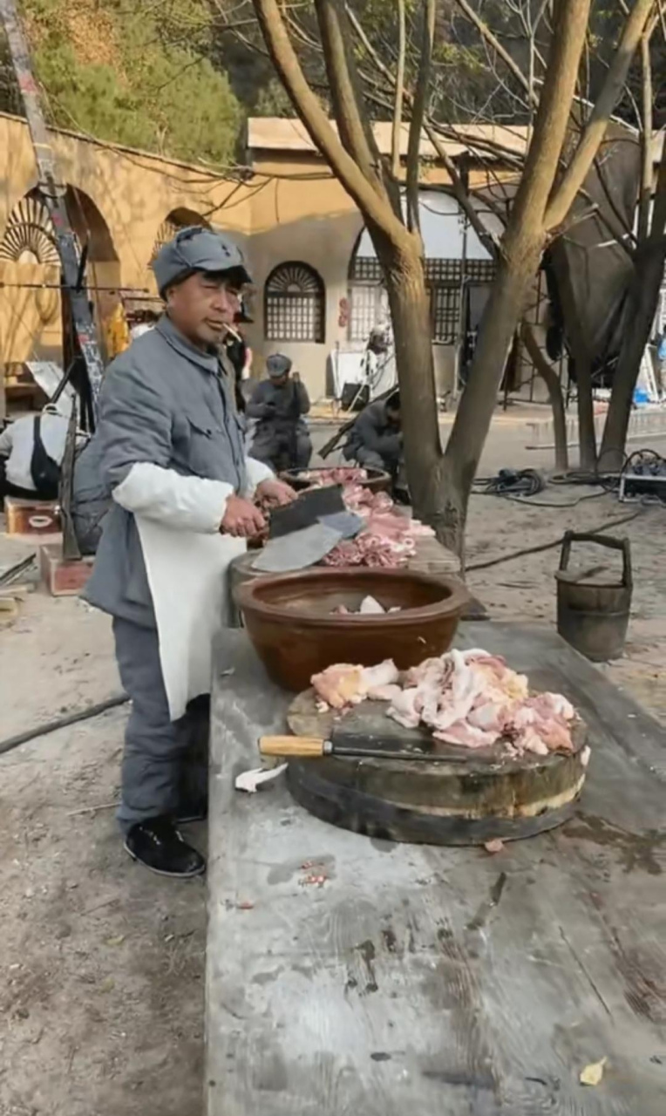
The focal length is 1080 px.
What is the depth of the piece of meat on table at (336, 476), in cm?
585.5
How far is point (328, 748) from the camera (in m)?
1.82
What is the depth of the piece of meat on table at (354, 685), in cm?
209.8
